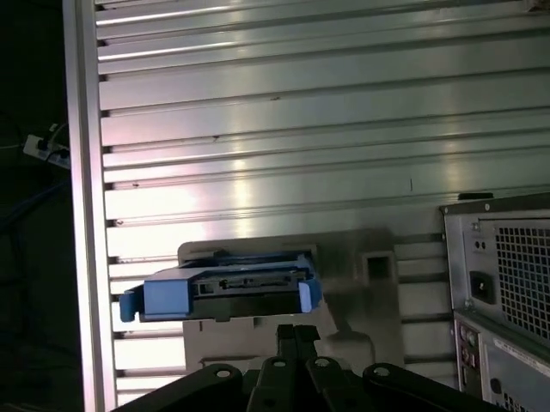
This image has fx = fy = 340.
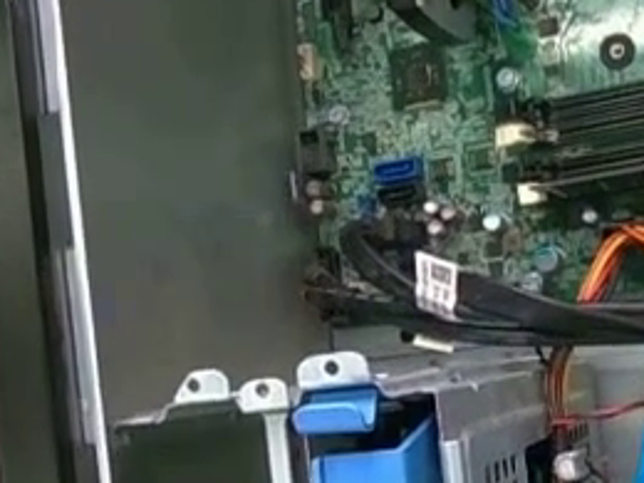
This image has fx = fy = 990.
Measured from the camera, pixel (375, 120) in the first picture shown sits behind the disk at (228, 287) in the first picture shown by 6.0 in.
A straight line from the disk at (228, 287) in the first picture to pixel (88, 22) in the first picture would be 14.0 in long.
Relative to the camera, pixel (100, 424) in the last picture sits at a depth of 9.0 in.
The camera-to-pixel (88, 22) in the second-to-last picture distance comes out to 14.7 in.
